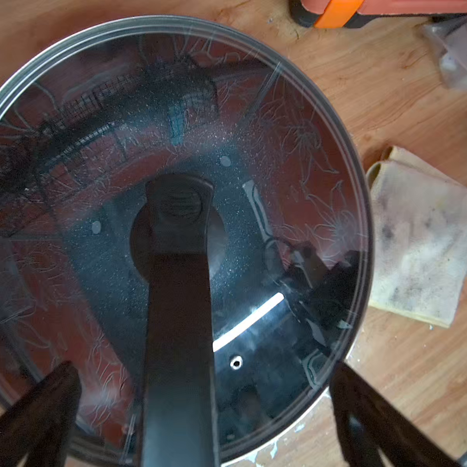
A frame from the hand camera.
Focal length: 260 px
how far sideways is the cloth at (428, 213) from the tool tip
Right by 26.1 cm

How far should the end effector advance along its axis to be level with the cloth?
21.4 cm

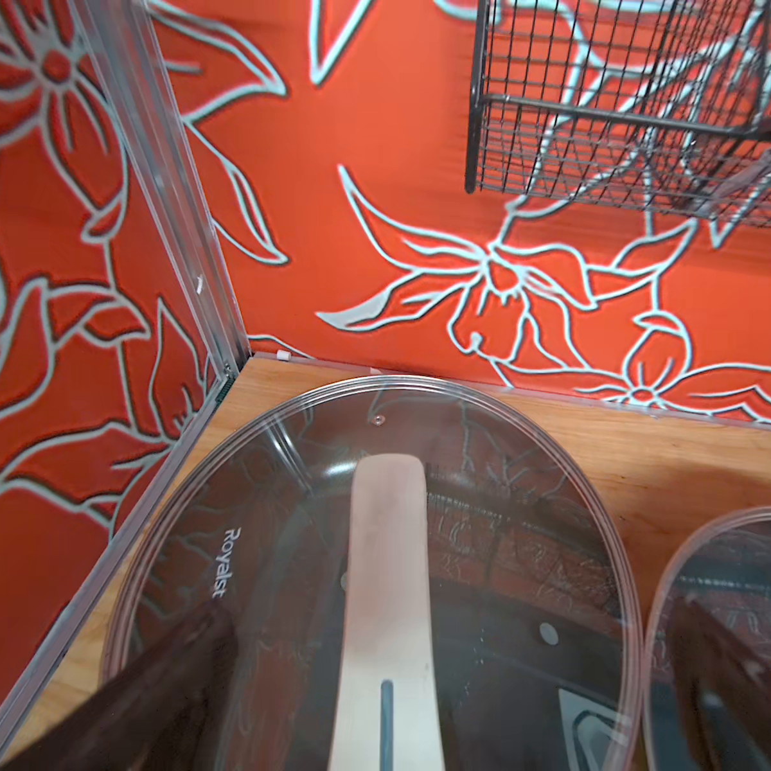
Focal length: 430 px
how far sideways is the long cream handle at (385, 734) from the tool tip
Left by 2.5 cm

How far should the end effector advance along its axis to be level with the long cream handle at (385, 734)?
3.1 cm

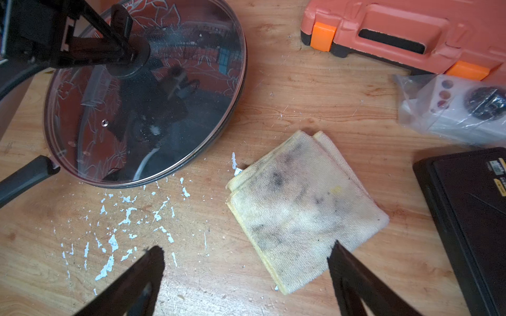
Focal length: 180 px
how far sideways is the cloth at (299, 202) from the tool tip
Right by 7.0 cm

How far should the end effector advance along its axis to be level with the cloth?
12.9 cm

